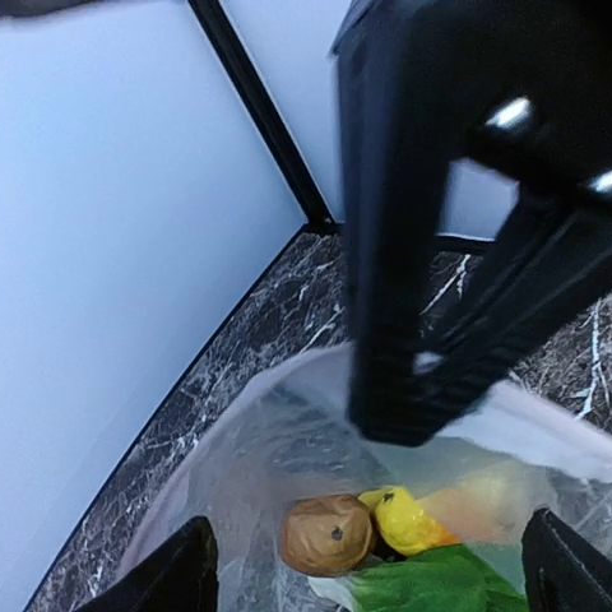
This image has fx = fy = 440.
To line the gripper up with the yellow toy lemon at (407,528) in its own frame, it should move 24mm to the right and 129mm down.
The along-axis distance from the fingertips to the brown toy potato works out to 103mm.
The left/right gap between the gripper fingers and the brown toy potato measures 23mm to the left.
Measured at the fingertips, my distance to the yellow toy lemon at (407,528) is 165mm.
